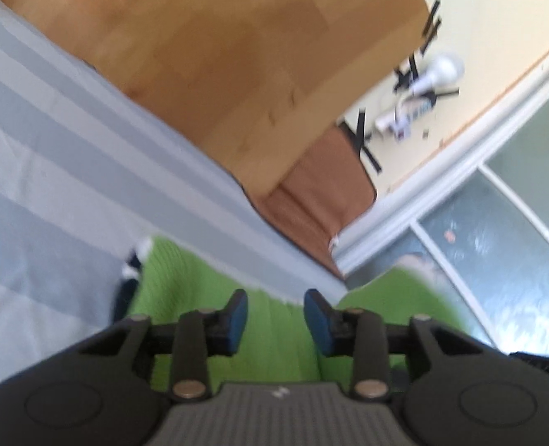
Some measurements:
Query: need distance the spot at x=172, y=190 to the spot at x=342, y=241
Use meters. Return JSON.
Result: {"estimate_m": 0.66}
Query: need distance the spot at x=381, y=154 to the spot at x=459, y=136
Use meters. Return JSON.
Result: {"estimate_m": 0.30}
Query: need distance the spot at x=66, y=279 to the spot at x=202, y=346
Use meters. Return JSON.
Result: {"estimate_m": 0.13}
